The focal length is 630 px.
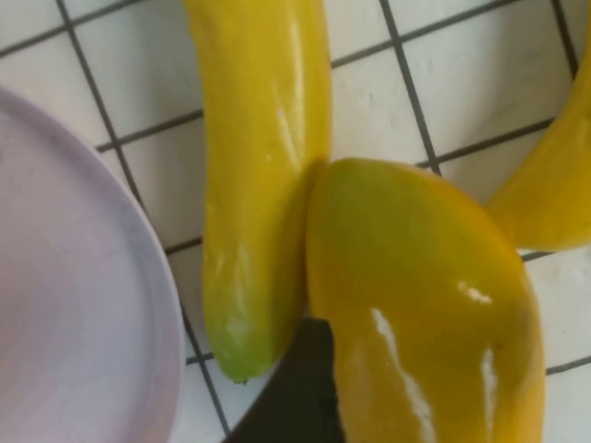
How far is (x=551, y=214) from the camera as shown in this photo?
0.181m

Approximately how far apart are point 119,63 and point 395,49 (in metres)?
0.087

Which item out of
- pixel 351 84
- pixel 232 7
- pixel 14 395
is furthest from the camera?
pixel 14 395

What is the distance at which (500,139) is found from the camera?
0.197m

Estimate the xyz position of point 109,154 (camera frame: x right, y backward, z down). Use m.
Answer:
(-0.061, -0.207, -0.022)

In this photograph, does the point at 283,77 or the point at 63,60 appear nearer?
the point at 283,77

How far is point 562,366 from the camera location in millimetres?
205

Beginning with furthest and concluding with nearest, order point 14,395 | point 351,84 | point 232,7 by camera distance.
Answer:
point 14,395
point 351,84
point 232,7

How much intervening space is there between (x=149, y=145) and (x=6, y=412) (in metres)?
0.108

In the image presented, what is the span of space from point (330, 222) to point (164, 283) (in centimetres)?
7.1

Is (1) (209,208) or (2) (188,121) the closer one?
(1) (209,208)

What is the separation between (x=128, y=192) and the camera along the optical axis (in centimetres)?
19.5

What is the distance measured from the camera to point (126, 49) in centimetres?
20.1

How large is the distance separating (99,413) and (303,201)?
110 mm

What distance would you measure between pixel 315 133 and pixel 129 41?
72mm

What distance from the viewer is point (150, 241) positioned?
196 millimetres

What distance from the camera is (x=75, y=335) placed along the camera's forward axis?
214 millimetres

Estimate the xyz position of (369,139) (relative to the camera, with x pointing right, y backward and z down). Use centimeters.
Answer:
(2.3, -19.9, -2.6)

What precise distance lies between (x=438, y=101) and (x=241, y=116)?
0.212 ft

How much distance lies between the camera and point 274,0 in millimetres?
165

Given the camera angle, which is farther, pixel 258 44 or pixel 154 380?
pixel 154 380

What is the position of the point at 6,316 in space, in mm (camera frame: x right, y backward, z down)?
(-99, -215, 33)

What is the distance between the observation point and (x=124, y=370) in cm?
21.5
